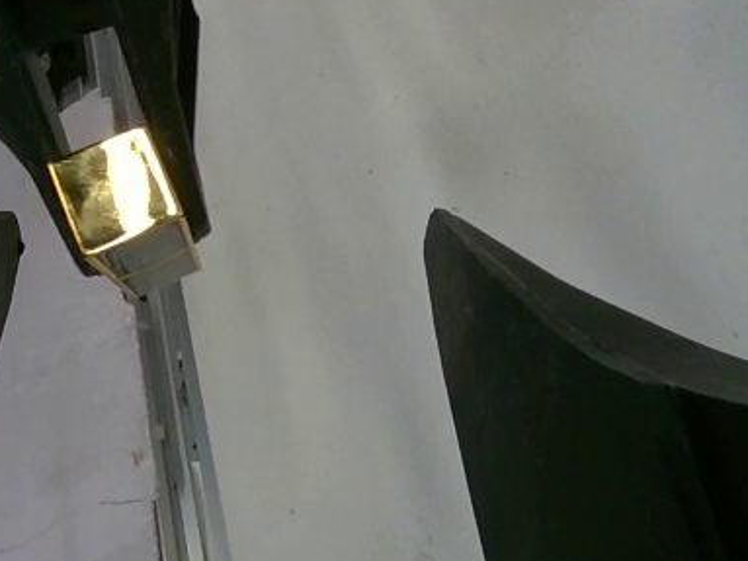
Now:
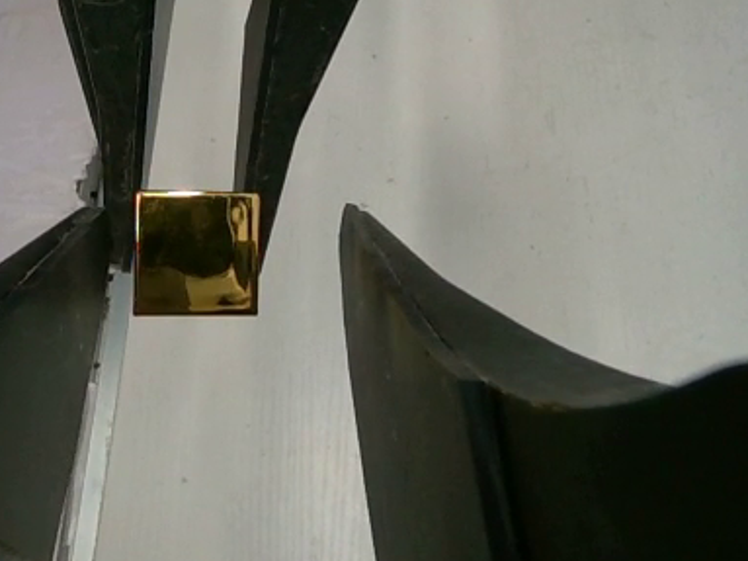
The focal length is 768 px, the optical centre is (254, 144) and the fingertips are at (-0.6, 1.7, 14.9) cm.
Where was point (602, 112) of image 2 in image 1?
[521, 32]
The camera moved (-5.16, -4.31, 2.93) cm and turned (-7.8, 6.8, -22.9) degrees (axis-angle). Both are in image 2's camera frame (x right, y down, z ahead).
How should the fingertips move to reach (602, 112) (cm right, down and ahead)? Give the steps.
Same point in image 1: (521, 32)
Lens distortion: small
Corrected for the turn = (521, 32) rotated by (7.8, -6.8, 22.9) degrees = (471, 26)
Disparity in x = 471 - 602 = -131 px
Pixels from centre = 471 - 254 = 217 px
Depth = (focal length * move right - pixels from centre * move ahead) / disparity = (768 * (-5.16) - 217 * 2.93) / (-131) = (-3962.88 - 635.81) / (-131) = -4598.69 / (-131) = 35.1 cm
Right of the camera = (x - centre x) * depth / focal length = (602 - 254) * 35.1 / 768 = 15.9 cm
Down from the camera = (y - centre y) * depth / focal length = (112 - 144) * 35.1 / 768 = -1.5 cm
From the fingertips = (right, down, depth) - fingertips = (15.9, -1.5, 35.1) - (-0.6, 1.7, 14.9) = (16.5, -3.2, 20.2) cm
Between the fingers? no
